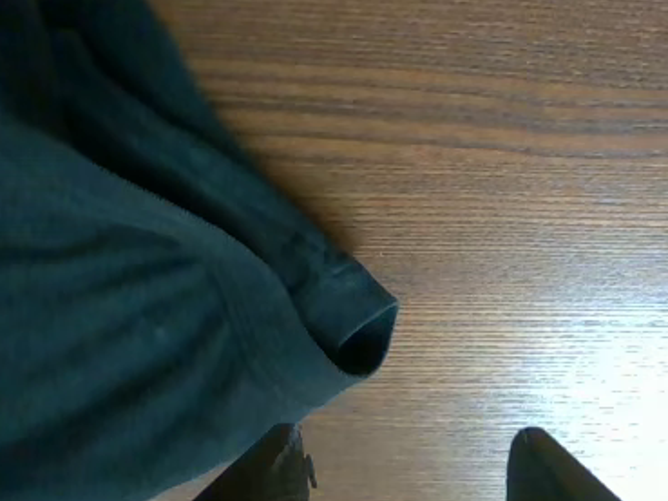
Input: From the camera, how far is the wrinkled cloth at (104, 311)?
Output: Approximately 0.228 m.
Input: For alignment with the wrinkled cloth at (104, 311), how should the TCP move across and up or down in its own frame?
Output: Left: 0.118 m and down: 0.049 m.
